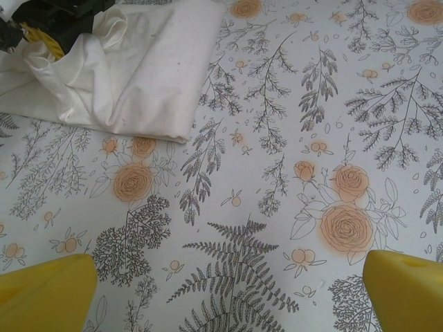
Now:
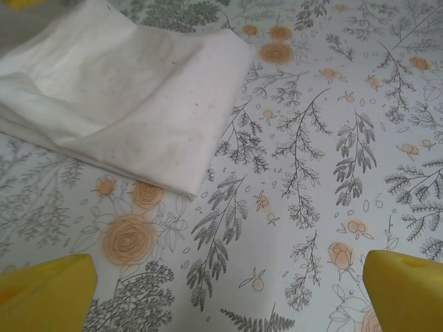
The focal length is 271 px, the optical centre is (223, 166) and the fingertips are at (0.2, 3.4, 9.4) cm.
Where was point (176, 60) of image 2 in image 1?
[154, 32]
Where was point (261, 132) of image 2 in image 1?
[235, 81]
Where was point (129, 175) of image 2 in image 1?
[127, 133]
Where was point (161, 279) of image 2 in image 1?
[160, 207]
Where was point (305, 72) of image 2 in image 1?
[273, 21]
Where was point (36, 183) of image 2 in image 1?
[57, 151]
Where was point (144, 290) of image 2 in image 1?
[147, 217]
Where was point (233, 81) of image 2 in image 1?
[205, 38]
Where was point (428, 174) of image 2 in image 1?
[385, 93]
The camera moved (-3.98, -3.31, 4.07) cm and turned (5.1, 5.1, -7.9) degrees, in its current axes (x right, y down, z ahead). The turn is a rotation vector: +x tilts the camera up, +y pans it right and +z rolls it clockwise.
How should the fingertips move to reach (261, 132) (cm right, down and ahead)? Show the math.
In image 1: (235, 81)
Lens distortion: small
Without the rotation = (235, 81) rotated by (-5.1, -5.1, 7.9) degrees = (221, 108)
Disparity in x = 221 - 261 = -40 px
Pixels from centre = 221 - 223 = -2 px
Depth = (focal length * move right - pixels from centre * move ahead) / disparity = (271 * (-3.98) - (-2) * 4.07) / (-40) = (-1078.58 - (-8.14)) / (-40) = -1070.44 / (-40) = 26.8 cm
Right of the camera = (x - centre x) * depth / focal length = (261 - 223) * 26.8 / 271 = 3.8 cm
Down from the camera = (y - centre y) * depth / focal length = (132 - 166) * 26.8 / 271 = -3.4 cm
From the fingertips = (right, down, depth) - fingertips = (3.8, -3.4, 26.8) - (0.2, 3.4, 9.4) = (3.6, -6.8, 17.4) cm
Would closing now pinch that exact spot? no
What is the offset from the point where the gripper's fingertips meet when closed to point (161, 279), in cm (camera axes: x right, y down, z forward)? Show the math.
In image 1: (160, 207)
Lens distortion: small
Without the rotation = (160, 207) rotated by (-5.1, -5.1, 7.9) degrees = (126, 222)
Disparity in y = 222 - 279 = -57 px
Pixels from centre = 222 - 166 = 56 px
Depth = (focal length * move down - pixels from centre * move ahead) / disparity = (271 * (-3.31) - 56 * 4.07) / (-57) = (-897.01 - 227.92) / (-57) = -1124.93 / (-57) = 19.7 cm
Right of the camera = (x - centre x) * depth / focal length = (161 - 223) * 19.7 / 271 = -4.5 cm
Down from the camera = (y - centre y) * depth / focal length = (279 - 166) * 19.7 / 271 = 8.2 cm
From the fingertips = (right, down, depth) - fingertips = (-4.5, 8.2, 19.7) - (0.2, 3.4, 9.4) = (-4.7, 4.8, 10.3) cm
Would closing now pinch that exact spot? no
